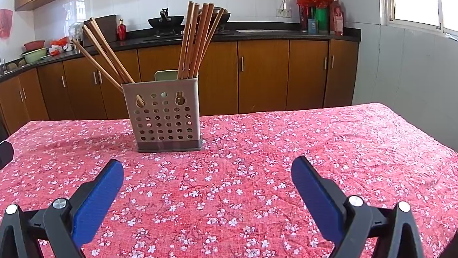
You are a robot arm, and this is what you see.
Operator: Can the hand, opened 300 mm, get around the perforated grey utensil holder at [165, 124]? Answer yes or no.
Robot: Yes
Operator: What distance is the wooden chopstick at [189, 17] from the camera at? (Unit: mm)
Robot: 260 mm
Operator: What distance is the perforated grey utensil holder at [165, 124] from the camera at? (Unit: mm)
Robot: 360 mm
